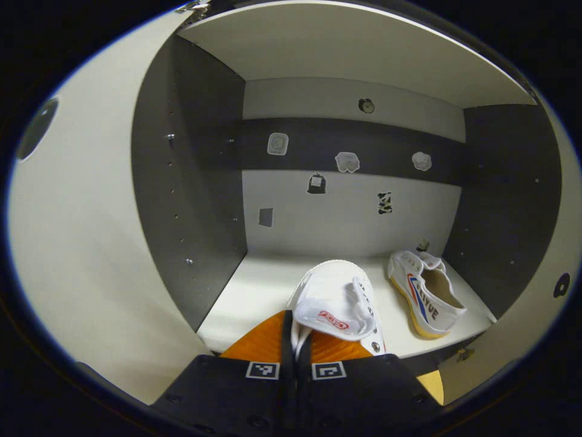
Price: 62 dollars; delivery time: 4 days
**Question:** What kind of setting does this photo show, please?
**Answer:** It shows the inside of an open cabinet or shelf compartment with a white base and dark grey side panels.

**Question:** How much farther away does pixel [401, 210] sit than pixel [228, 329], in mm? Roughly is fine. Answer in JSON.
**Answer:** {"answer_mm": 153}

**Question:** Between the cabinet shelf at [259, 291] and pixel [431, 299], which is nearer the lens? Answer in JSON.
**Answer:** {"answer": "pixel [431, 299]"}

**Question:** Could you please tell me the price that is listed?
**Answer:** The listed price is 62 dollars.

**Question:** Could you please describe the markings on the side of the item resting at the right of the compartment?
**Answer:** It has red and blue stripes along with dark lettering on a white background.

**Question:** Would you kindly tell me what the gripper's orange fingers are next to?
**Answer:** A white shoe

